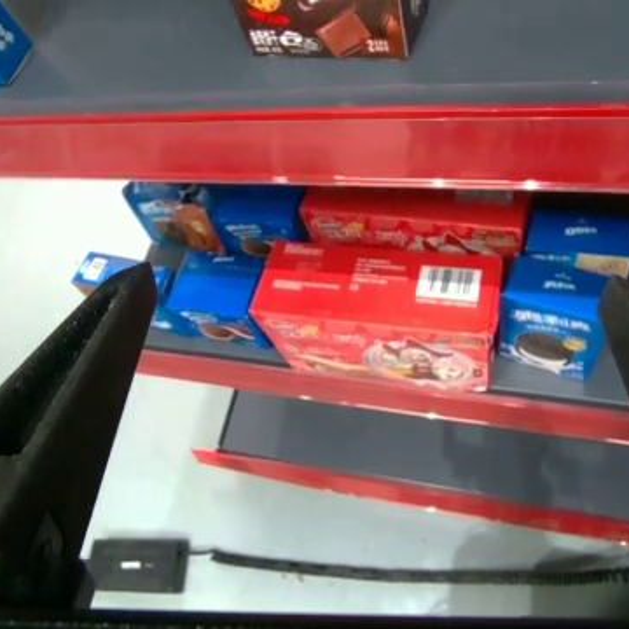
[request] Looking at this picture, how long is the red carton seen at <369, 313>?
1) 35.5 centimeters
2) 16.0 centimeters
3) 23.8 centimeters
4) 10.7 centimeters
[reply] 3
